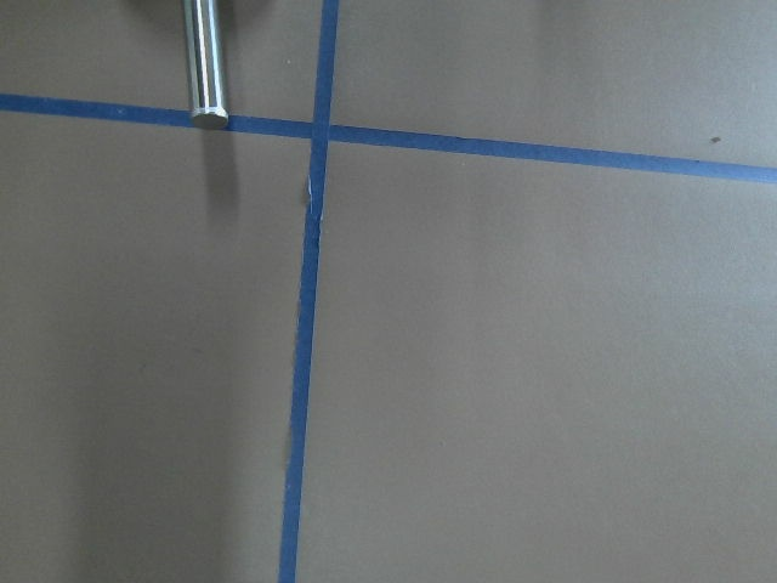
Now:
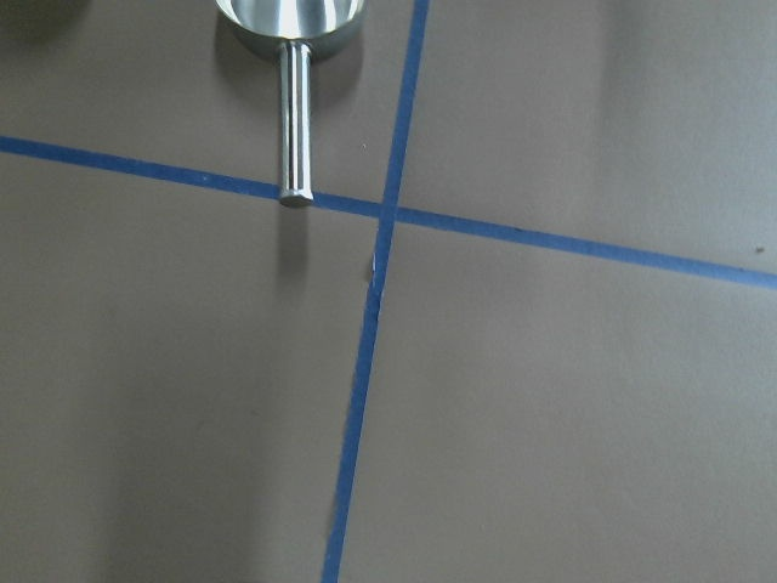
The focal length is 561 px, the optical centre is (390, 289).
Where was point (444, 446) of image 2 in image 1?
[399, 368]
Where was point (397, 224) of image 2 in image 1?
[331, 143]
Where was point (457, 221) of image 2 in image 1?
[394, 135]
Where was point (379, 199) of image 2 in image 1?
[310, 119]
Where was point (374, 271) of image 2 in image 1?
[311, 194]
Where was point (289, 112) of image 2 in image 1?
[195, 24]
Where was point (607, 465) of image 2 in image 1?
[567, 373]
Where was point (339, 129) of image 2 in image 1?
[260, 46]
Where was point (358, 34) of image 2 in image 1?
out of view
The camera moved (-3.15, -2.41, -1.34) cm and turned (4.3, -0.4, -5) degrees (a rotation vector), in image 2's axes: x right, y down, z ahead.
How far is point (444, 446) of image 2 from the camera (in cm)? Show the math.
Match in image 1: (399, 368)
Lens distortion: small
Corrected for the turn = (399, 368) rotated by (-4.3, 0.4, 5) degrees = (394, 412)
Shift in x = 394 − 444 = -50 px
Pixels from centre = 394 − 390 = 4 px
Depth = (focal length × move right − pixels from centre × move ahead) ÷ shift = (561 × (-3.15) − 4 × (-1.34)) ÷ (-50) = (-1767.15 − (-5.36)) ÷ (-50) = -1761.79 ÷ (-50) = 35.2 cm
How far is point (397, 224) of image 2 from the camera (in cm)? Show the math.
Match in image 1: (331, 143)
Lens distortion: small
Corrected for the turn = (331, 143) rotated by (-4.3, 0.4, 5) degrees = (347, 183)
Shift in x = 347 − 397 = -50 px
Pixels from centre = 347 − 390 = -43 px
Depth = (focal length × move right − pixels from centre × move ahead) ÷ shift = (561 × (-3.15) − (-43) × (-1.34)) ÷ (-50) = (-1767.15 − 57.62) ÷ (-50) = -1824.77 ÷ (-50) = 36.5 cm
